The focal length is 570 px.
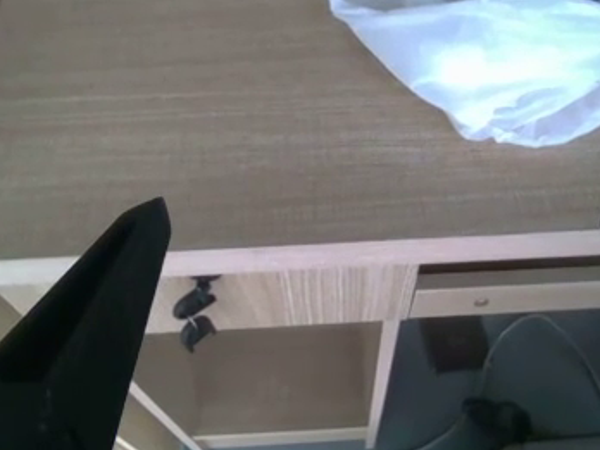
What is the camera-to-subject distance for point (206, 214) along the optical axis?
335 millimetres

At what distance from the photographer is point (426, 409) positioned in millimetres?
913

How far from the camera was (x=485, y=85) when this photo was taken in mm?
327

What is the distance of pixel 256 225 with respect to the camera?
0.33 metres

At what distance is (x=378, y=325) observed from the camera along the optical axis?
55.6 cm

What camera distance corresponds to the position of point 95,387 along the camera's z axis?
9.4 cm

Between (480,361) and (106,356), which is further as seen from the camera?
(480,361)

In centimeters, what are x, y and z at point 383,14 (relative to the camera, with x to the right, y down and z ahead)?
(5.3, -13.0, 35.5)

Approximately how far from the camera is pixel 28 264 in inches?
12.91

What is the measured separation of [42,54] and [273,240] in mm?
238

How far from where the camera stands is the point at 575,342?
37.68 inches

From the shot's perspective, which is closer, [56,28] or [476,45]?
[476,45]

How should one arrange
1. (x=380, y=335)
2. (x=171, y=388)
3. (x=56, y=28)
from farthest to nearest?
(x=171, y=388), (x=380, y=335), (x=56, y=28)

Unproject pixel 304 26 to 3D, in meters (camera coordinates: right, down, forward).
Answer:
(0.004, -0.148, 0.430)

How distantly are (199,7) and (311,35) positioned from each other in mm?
93

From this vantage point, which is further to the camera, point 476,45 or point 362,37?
point 362,37

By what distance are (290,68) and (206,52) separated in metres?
0.06

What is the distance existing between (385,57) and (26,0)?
294mm

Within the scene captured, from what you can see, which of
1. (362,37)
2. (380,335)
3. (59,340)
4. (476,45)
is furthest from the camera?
(380,335)

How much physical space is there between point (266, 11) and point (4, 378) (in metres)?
0.41

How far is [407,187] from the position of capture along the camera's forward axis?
34.1 centimetres

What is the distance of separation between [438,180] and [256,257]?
0.392ft

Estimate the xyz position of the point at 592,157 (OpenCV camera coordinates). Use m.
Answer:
(0.185, -0.042, 0.349)
